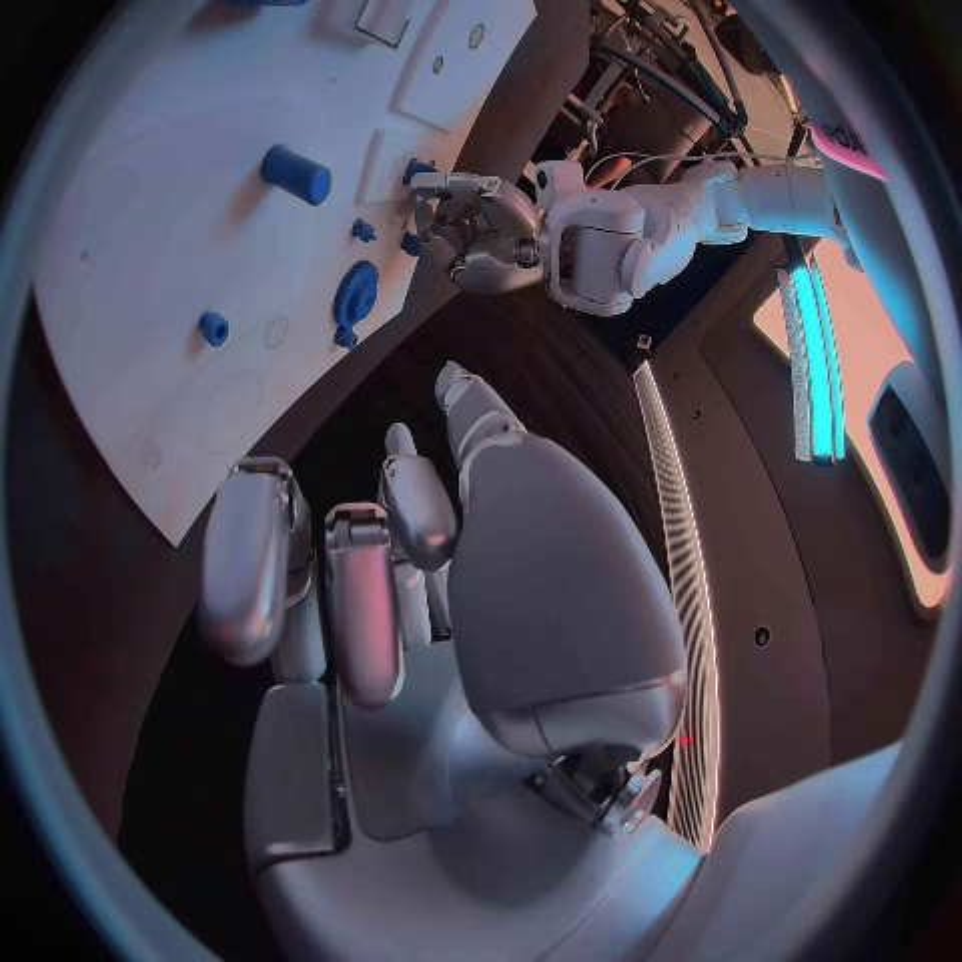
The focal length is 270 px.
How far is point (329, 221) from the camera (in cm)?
15.2
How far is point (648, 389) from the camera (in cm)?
230.6
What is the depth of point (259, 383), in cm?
17.8
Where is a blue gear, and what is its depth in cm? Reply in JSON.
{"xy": [355, 301], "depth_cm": 23.1}
